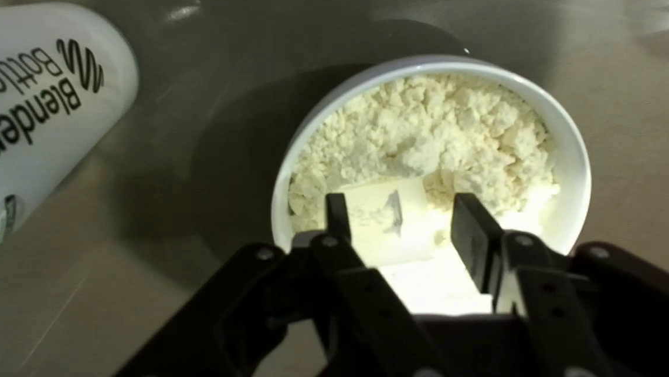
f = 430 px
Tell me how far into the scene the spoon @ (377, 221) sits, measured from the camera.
around 21.5 centimeters

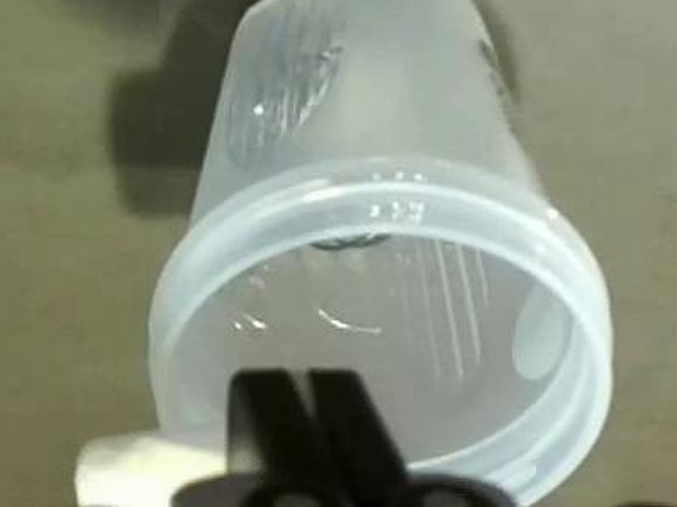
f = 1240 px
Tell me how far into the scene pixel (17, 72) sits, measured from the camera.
around 35.4 centimeters

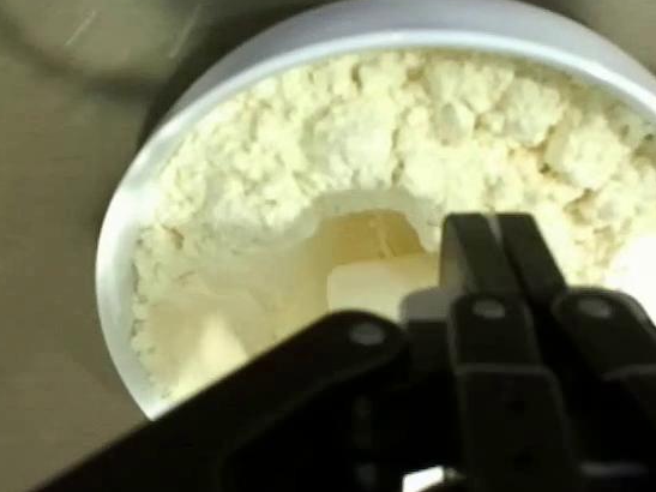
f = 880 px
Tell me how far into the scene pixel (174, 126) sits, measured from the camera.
around 19.5 centimeters

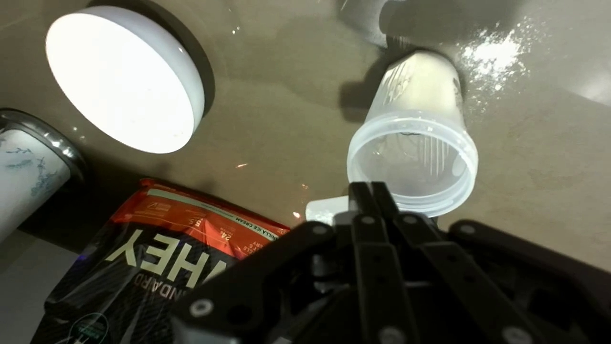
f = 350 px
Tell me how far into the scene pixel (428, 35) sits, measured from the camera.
around 30.8 centimeters

